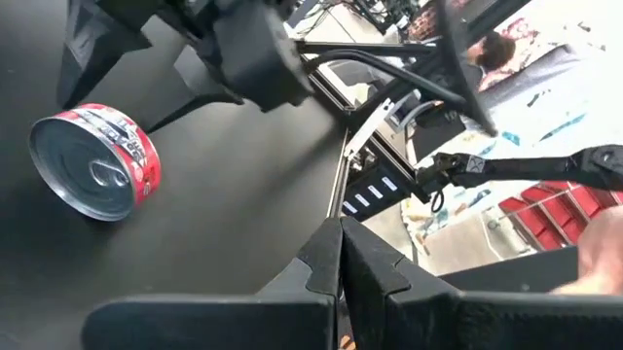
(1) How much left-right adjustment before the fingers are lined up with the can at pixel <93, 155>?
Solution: Left: 6.9 inches.
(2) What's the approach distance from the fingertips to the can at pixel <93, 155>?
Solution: 5.0 inches.
